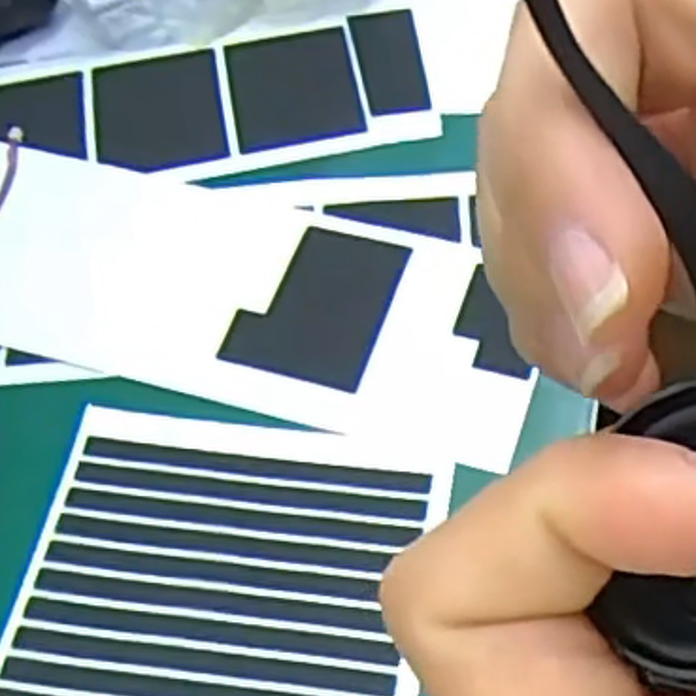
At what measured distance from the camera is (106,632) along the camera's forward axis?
319mm

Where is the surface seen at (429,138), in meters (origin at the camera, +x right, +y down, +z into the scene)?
(0.032, -0.080, 0.414)

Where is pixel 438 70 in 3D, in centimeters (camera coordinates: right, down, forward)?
(4.8, -14.2, 55.5)

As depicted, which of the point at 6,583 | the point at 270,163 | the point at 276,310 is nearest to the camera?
the point at 6,583

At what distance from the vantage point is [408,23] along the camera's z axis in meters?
0.452

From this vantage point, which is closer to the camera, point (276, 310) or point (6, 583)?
point (6, 583)

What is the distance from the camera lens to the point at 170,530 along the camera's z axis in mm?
334

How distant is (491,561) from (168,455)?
0.845 ft

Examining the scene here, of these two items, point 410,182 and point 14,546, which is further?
point 410,182

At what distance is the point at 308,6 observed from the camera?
17.66 inches

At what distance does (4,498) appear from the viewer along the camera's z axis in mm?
348

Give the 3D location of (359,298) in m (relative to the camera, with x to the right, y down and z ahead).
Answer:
(0.005, -0.017, 0.373)

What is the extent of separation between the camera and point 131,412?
357mm

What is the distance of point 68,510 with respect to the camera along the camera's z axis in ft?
1.118

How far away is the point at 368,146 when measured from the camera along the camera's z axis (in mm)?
415

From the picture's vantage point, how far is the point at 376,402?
0.348 metres

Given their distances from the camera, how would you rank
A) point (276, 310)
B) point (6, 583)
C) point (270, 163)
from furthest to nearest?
point (270, 163) > point (276, 310) > point (6, 583)

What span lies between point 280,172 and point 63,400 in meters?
0.115

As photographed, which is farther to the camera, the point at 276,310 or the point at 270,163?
the point at 270,163

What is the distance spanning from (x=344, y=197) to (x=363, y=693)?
18.0 centimetres

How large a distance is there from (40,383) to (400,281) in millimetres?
124

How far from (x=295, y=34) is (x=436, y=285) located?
0.148 meters

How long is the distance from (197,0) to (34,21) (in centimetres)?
7.0
